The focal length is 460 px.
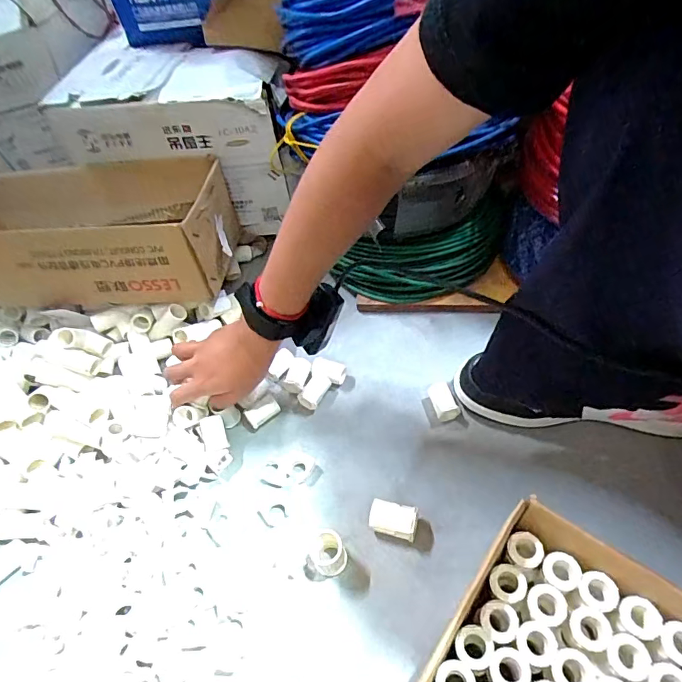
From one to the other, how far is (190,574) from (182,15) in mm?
709

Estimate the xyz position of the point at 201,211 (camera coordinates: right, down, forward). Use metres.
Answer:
(-0.162, -0.150, 0.529)

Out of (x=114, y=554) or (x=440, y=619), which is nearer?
(x=440, y=619)

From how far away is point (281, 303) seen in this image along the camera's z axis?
0.40 m

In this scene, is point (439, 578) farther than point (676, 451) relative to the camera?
No

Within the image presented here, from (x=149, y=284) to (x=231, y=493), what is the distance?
0.881 feet

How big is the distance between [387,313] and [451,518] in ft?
0.90

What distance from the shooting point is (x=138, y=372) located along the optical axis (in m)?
0.56

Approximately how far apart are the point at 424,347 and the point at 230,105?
14.82 inches

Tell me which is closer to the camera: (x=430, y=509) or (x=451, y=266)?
(x=430, y=509)

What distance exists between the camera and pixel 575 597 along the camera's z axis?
0.34m

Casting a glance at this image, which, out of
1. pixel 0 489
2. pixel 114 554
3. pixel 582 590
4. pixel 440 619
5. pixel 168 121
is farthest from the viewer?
pixel 168 121

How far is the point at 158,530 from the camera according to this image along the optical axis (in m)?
0.46

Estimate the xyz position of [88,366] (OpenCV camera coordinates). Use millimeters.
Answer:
(-308, 31, 558)

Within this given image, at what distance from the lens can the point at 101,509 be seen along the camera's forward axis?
0.47 metres

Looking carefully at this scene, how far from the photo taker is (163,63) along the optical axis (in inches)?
25.14

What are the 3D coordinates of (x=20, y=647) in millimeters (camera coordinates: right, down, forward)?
(-284, 271, 405)

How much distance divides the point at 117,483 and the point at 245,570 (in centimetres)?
16.6

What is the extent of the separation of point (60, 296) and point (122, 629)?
15.75 inches

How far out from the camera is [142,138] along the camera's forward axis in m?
0.60

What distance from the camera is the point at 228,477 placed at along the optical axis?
0.50m

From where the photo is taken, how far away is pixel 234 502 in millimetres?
483

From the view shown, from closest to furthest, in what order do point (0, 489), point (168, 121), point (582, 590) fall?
point (582, 590)
point (0, 489)
point (168, 121)
